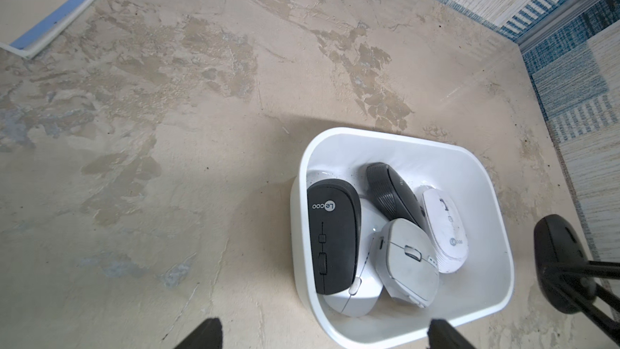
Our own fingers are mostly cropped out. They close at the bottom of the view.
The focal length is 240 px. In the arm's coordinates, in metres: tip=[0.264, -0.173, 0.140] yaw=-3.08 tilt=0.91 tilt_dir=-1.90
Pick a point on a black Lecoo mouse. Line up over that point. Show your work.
Black Lecoo mouse: pixel (331, 232)
Where the gripper would land: (263, 309)
Gap right in the picture: about 0.040 m
Gap up in the picture: about 0.056 m
Picture right, in the arm's axes = (cos(yaw), sin(yaw)) = (cos(-3.08), sin(-3.08)) = (-0.998, -0.062)
Picture up, in the arm's axes = (-sin(yaw), cos(yaw)) = (0.062, -0.998)
Move = gap right * picture right + gap up * picture up = 0.040 * (-0.998, -0.062) + 0.056 * (0.062, -0.998) = (-0.036, -0.058) m
Target = tip + move = (0.264, -0.173) + (-0.036, -0.058) = (0.228, -0.231) m
Distance to move = sqrt((-0.036)^2 + (-0.058)^2) = 0.068 m
Lined up before moving (within 0.02 m)? 0.068 >= 0.02, so no
